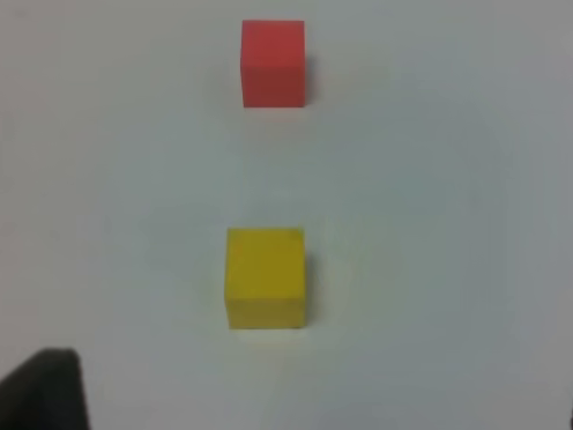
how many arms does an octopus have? An octopus has eight arms.
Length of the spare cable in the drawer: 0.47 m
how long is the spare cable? 0.47 m
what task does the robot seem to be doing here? probably picking up or stacking blocks
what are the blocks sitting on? They're resting on a plain, pale grey-white surface.
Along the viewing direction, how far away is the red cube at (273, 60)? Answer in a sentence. Measured from the camera, the red cube at (273, 60) is 43.0 cm away.
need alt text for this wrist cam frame Two coloured blocks, one red and one yellow, on a pale surface seen from a wrist camera.
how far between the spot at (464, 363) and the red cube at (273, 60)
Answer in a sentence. A straight line from the spot at (464, 363) to the red cube at (273, 60) would be 20.9 cm long.
